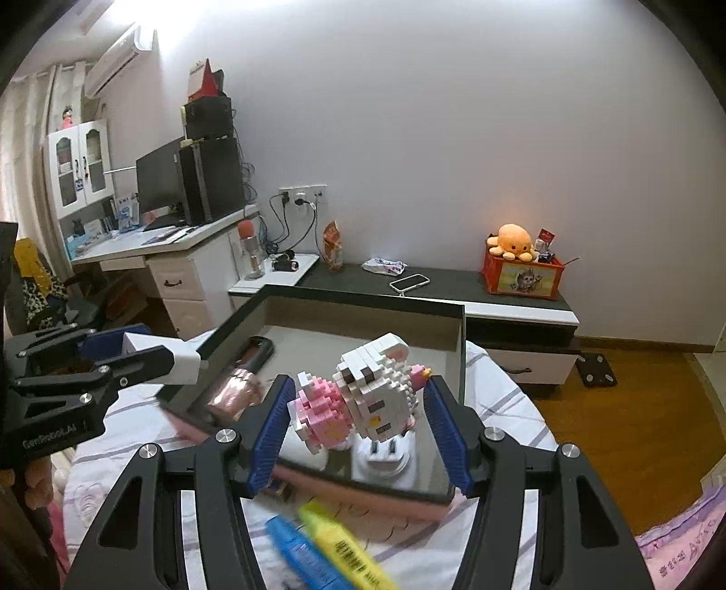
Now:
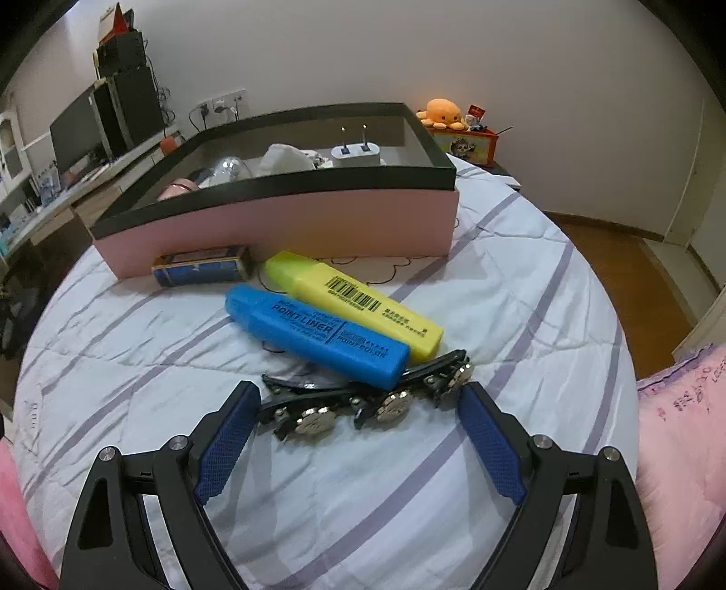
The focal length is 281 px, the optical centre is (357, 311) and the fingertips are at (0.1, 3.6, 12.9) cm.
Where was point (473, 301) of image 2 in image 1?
[436, 570]
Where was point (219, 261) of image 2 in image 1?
[266, 485]
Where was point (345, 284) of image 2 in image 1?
[348, 547]
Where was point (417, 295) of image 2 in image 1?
[398, 557]
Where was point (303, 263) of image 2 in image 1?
[326, 520]
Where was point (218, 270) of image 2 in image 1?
[263, 488]
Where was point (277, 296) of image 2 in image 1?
[302, 537]
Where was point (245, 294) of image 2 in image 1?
[281, 529]
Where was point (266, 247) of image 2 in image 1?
[302, 488]
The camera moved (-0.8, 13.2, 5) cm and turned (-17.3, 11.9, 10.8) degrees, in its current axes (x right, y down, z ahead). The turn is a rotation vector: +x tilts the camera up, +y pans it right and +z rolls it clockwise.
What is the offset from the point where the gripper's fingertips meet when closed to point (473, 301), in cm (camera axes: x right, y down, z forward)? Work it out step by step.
Same point in image 1: (436, 570)
Lens distortion: too large to triangulate
Depth ≈ 14.1 cm
Right of the camera ≈ 6.2 cm
Down from the camera ≈ -0.5 cm
Offset = (right, down, depth) - fingertips = (6.2, -0.5, 14.1) - (0.1, 3.6, 12.9) = (6.1, -4.1, 1.2) cm
Would the fingertips close on that exact spot? no
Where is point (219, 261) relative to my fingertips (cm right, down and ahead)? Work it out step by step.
Same point in image 1: (266, 485)
Lens distortion: too large to triangulate
Depth ≈ 15.7 cm
Right of the camera ≈ -8.5 cm
Down from the camera ≈ -3.1 cm
Offset = (right, down, depth) - fingertips = (-8.5, -3.1, 15.7) - (0.1, 3.6, 12.9) = (-8.6, -6.7, 2.8) cm
Would the fingertips close on that exact spot? no
